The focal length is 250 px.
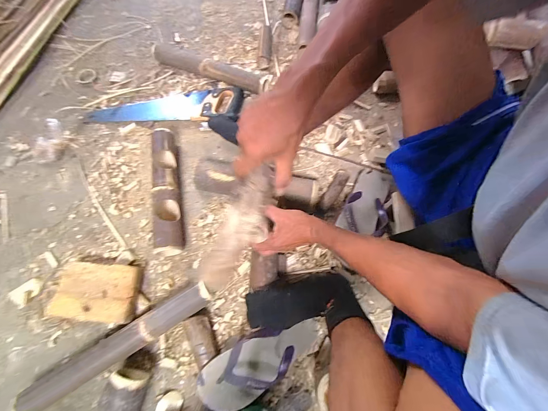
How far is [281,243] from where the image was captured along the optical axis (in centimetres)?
46.8

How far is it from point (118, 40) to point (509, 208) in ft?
3.564

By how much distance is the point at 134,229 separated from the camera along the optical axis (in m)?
0.613

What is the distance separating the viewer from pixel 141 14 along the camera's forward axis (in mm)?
860

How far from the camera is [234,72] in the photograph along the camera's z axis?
72.9cm

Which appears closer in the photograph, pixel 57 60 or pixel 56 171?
pixel 56 171

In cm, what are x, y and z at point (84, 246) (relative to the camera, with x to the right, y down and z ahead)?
(-44.5, 9.5, 59.0)

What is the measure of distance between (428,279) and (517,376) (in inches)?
4.52

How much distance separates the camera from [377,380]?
27.7 cm

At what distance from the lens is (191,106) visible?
0.727 metres

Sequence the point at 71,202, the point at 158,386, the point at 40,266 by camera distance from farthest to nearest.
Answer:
the point at 71,202
the point at 40,266
the point at 158,386

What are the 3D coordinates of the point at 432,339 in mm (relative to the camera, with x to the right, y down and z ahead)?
(179, 152, 284)

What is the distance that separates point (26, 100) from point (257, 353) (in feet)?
3.043

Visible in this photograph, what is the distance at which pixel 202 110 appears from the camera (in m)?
0.711

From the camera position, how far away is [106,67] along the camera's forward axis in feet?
2.591

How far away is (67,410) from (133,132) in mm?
641

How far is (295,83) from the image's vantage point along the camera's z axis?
29.3 centimetres

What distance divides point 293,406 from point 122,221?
559 millimetres

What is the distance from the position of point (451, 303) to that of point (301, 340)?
1.141 feet

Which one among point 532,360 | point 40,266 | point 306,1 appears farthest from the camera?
point 306,1

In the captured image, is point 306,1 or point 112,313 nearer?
point 112,313

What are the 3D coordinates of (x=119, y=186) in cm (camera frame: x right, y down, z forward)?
(-39.8, -4.9, 64.9)

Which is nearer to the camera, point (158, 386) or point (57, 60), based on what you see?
point (158, 386)
